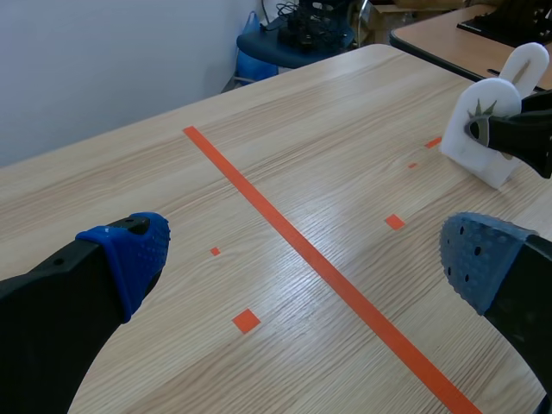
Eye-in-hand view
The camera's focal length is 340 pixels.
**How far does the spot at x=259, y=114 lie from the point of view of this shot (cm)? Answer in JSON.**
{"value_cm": 56.6}

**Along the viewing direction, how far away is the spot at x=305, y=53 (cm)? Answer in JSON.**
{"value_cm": 145.7}

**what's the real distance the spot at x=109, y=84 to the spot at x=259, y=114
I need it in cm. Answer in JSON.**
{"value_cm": 68.7}

